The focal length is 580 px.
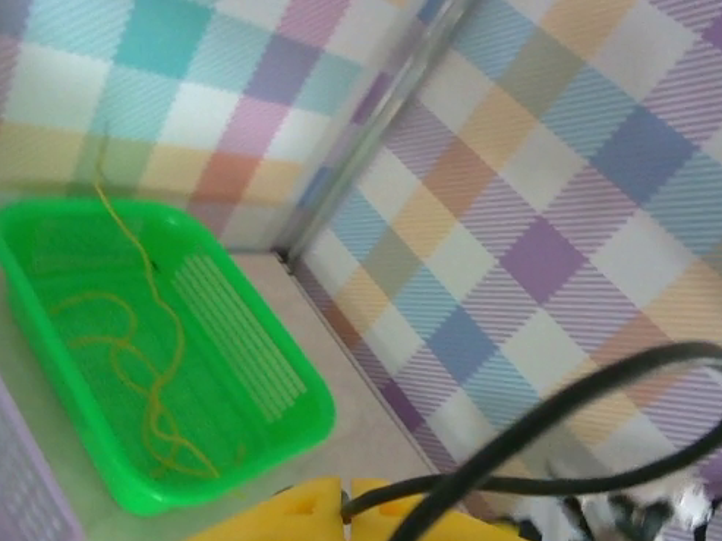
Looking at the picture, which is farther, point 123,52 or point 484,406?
point 484,406

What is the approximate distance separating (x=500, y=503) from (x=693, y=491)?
56.6 centimetres

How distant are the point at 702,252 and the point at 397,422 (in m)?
0.458

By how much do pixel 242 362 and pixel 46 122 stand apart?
1.118ft

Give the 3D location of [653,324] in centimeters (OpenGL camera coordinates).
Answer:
(35.4, -6.6, -70.1)

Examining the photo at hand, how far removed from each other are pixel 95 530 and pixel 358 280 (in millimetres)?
581

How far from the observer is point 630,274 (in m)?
0.716

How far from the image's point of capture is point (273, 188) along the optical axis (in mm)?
906

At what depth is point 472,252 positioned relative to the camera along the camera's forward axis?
84.9cm

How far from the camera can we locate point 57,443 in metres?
0.524

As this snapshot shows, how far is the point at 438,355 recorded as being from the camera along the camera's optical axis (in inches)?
34.87

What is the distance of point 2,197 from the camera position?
24.55 inches

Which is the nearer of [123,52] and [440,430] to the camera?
[123,52]

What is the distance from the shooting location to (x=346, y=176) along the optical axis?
95.1 cm

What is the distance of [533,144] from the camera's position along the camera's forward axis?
785mm

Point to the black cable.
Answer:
[554,406]

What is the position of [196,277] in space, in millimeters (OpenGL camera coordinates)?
(-211, -10, -735)

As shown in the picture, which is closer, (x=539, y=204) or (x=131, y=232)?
(x=131, y=232)
